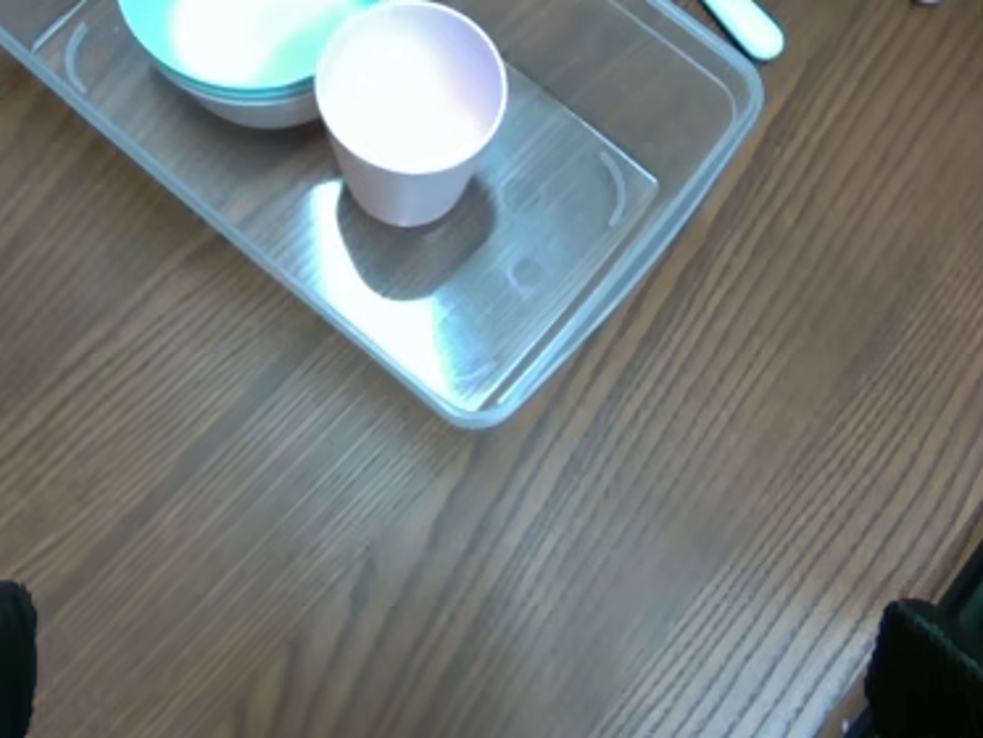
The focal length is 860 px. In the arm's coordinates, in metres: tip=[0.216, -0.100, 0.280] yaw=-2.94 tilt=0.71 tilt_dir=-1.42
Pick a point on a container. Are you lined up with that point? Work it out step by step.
Container: at (473, 296)
Spot straight below the gripper: (422, 565)
Error right in the image ≈ 0.021 m
Error up in the image ≈ 0.123 m
Image right, in the arm's axes = (cos(yaw), sin(yaw)) = (cos(-2.94), sin(-2.94)) = (-0.980, -0.200)
Image up, in the arm's axes = (-sin(yaw), cos(yaw)) = (0.200, -0.980)
Move = error right × image right + error up × image up = 0.021 × (-0.980, -0.200) + 0.123 × (0.200, -0.980) = (0.004, -0.125) m
Target = tip + move = (0.216, -0.100) + (0.004, -0.125) = (0.220, -0.225) m
Distance to move = √(0.004² + (-0.125)²) = 0.125 m
Lined up (within 0.02 m)? 0.125 ≥ 0.02, so no
